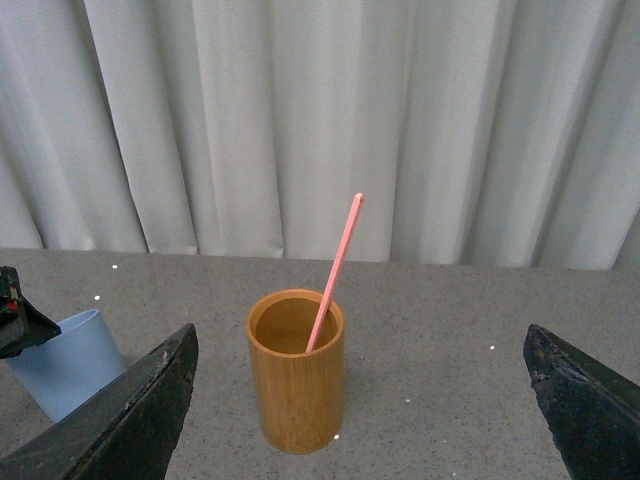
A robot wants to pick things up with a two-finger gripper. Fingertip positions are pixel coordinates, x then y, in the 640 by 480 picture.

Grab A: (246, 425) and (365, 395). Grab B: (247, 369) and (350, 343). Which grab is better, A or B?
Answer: B

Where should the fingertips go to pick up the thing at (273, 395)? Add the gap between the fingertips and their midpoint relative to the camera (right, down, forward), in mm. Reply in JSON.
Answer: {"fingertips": [[242, 336], [348, 332]], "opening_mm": 90, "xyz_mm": [-21, 76, 338]}

